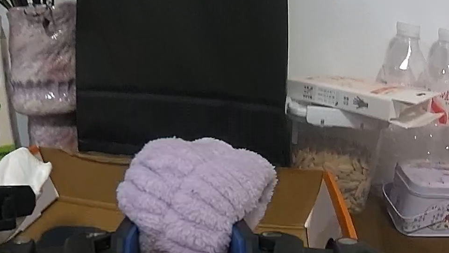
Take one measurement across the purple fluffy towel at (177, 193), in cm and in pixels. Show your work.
Real size ≈ 4.7 cm
Edges: (130, 164), (232, 228)
Apparent size = √((232 - 130)² + (228 - 164)²) = 120 px
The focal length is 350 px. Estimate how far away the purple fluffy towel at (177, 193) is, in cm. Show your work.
Depth = focal length × real size / apparent size = 350 × 4.7 / 120 = 13.7 cm
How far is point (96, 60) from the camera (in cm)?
40.9
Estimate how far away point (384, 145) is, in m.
0.372
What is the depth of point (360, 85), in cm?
34.3
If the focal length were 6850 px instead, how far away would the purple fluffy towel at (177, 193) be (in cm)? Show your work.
Depth = focal length × real size / apparent size = 6850 × 4.7 / 120 = 268.3 cm
